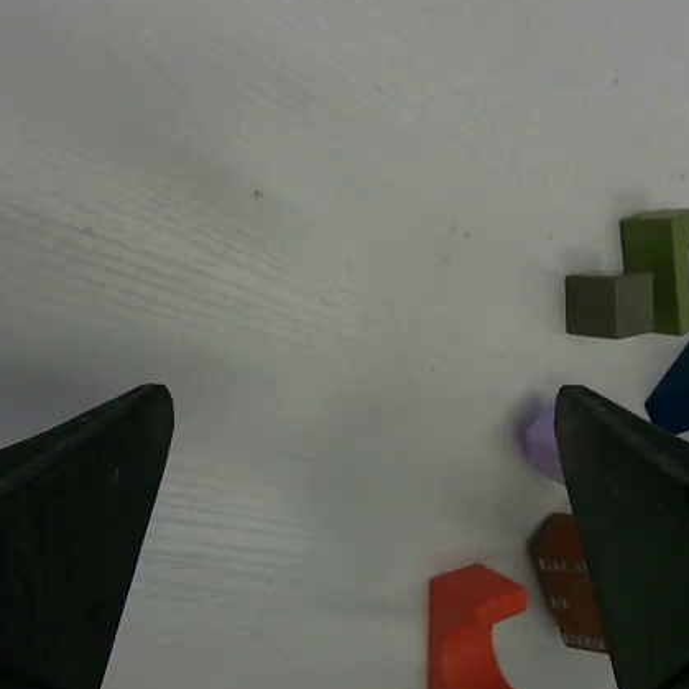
(1) If a scanner read this picture from top to bottom, which of the brown block at (561, 581) or the blue roof-shaped block at (684, 390) would get scanned first? Return JSON.
Solution: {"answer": "the blue roof-shaped block"}
(2) Which direction should the blue roof-shaped block at (684, 390) be nudged, right or left, to bring it sideways toward the red-orange block at (472, 658) in the picture? Return JSON.
Solution: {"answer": "left"}
(3) If the brown block at (561, 581) must leave the photo by the nearest side, which way does it travel, right or left? Return JSON.
Solution: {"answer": "right"}
(4) Sweeping your eyes across the image from right to left, which do you reach first, the red-orange block at (472, 658) or the grey cube at (609, 303)? Return JSON.
Solution: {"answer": "the grey cube"}
(5) If the image were displayed upside down on a monitor, which of the grey cube at (609, 303) or the red-orange block at (472, 658) would a viewer see further down the screen? Return JSON.
Solution: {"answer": "the grey cube"}
(6) Measuring x from the photo's centre, increasing to the left, is the brown block at (561, 581)'s horizontal error negative or positive? Return JSON.
Solution: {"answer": "negative"}
